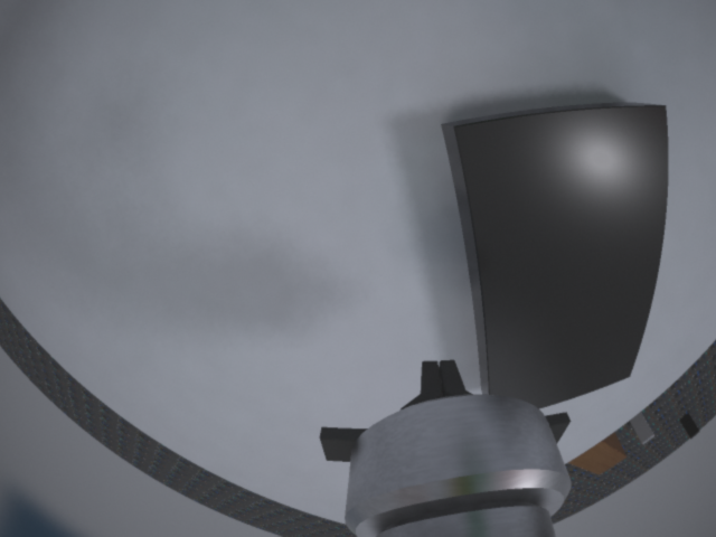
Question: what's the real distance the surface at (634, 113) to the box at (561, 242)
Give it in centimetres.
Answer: 8.6

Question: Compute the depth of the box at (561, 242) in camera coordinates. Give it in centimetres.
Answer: 14.5

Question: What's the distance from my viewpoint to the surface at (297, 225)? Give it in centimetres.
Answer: 19.7

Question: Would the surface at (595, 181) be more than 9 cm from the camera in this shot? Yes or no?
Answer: Yes

